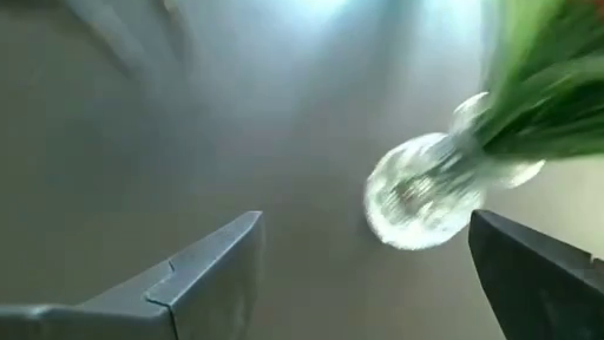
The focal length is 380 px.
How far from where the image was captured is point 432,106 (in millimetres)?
356

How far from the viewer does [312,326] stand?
26.7cm

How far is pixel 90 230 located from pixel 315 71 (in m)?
0.22

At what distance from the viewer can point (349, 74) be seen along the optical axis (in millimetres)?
353

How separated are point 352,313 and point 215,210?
0.407ft

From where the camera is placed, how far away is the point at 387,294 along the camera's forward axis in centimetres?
28.4

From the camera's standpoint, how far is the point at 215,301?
75 mm

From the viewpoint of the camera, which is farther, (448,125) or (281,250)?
(448,125)

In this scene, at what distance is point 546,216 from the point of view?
33.2 cm

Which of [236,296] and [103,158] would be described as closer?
[236,296]

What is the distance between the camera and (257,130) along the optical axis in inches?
12.47

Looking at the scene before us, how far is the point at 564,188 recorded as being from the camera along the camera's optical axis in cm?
34.7

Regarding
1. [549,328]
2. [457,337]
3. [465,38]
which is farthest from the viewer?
[465,38]

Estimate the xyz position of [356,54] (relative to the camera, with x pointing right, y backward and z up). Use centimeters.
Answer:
(5.4, -36.4, 11.1)

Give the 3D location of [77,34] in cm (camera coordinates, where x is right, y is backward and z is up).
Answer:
(-18.1, -32.2, 11.0)

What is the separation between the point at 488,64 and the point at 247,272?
0.39 m

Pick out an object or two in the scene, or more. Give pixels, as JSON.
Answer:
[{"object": "clear vase", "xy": [424, 189]}]

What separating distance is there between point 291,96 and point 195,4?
12.6 centimetres
